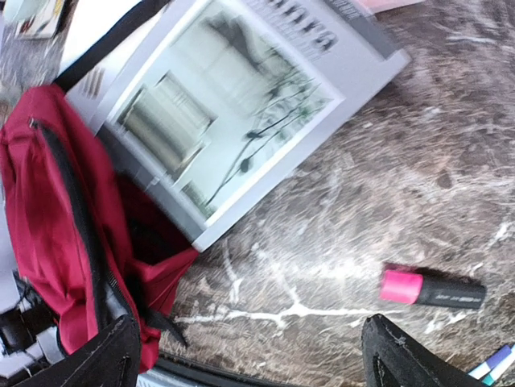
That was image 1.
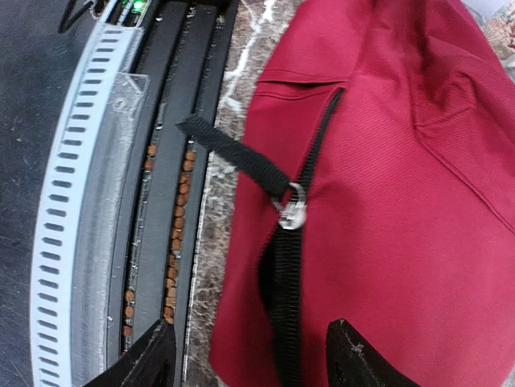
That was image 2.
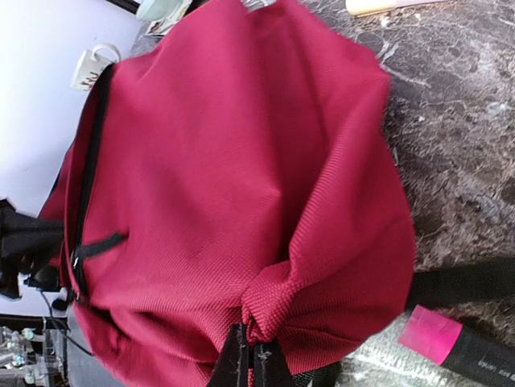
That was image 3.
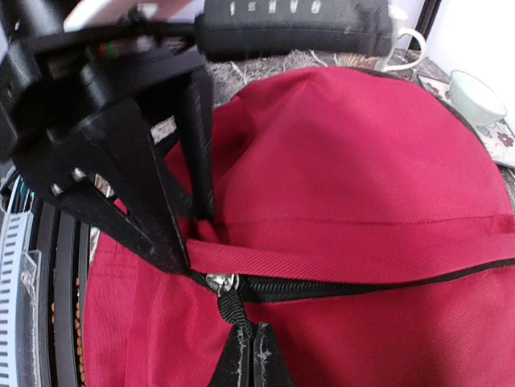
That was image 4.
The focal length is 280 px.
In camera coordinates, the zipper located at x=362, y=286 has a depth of 126 millimeters.
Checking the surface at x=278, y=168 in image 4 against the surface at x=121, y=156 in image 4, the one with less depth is the surface at x=121, y=156 in image 4.
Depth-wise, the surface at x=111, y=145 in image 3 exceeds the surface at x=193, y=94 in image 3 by 31 millimeters.
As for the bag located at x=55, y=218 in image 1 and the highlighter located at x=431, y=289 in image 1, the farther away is the bag.
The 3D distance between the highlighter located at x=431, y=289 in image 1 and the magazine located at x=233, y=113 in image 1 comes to 215 millimeters.
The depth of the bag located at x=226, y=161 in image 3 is 137 millimeters.
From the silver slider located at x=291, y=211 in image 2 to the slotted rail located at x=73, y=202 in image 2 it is 163 millimeters.
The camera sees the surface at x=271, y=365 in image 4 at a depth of 65 millimeters.
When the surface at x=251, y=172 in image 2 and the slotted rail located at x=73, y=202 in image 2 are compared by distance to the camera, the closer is the surface at x=251, y=172 in image 2.
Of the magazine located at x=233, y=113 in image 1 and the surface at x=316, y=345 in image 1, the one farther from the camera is the surface at x=316, y=345 in image 1.
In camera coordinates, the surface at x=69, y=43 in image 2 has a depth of 190 millimeters.
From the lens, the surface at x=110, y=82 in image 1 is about 239 millimeters away.
